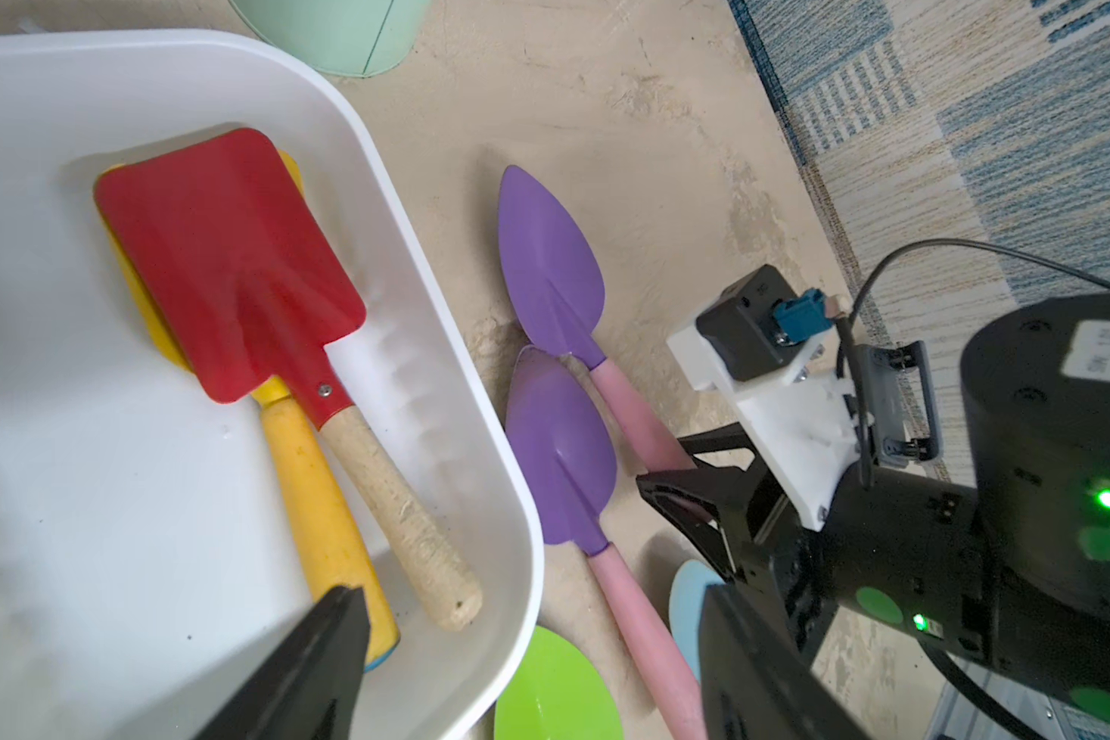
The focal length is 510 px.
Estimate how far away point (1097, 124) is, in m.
0.405
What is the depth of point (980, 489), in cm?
16.1
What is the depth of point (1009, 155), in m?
0.449
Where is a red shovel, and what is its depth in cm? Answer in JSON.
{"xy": [209, 219], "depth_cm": 20.1}
